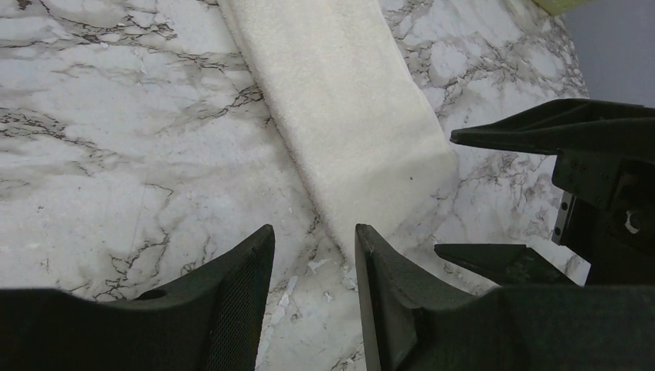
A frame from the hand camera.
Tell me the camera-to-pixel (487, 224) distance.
~36.6cm

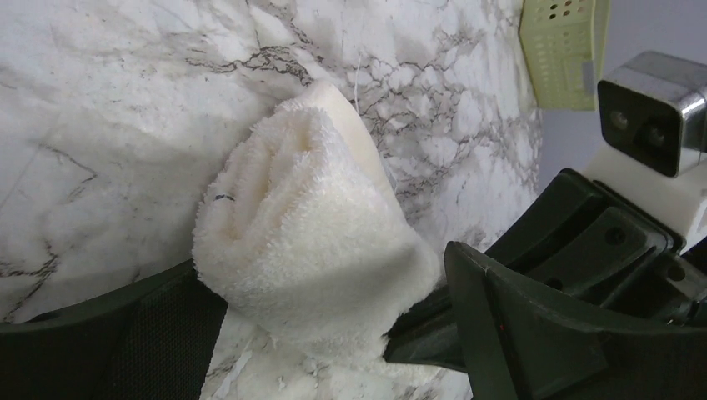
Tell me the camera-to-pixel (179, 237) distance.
~13.3cm

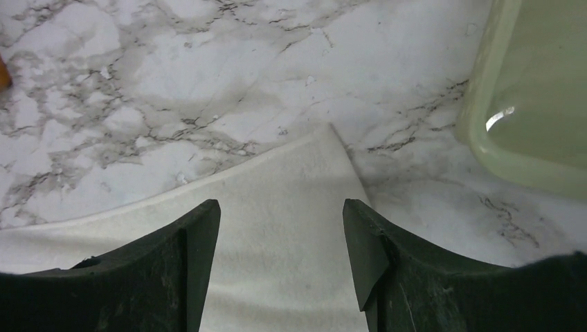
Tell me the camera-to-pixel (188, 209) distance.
~24.9cm

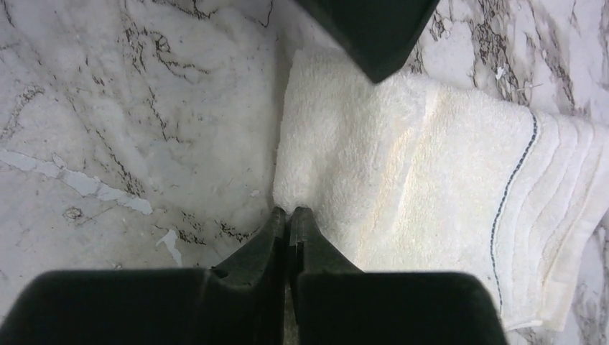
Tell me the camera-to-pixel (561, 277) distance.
~22.3cm

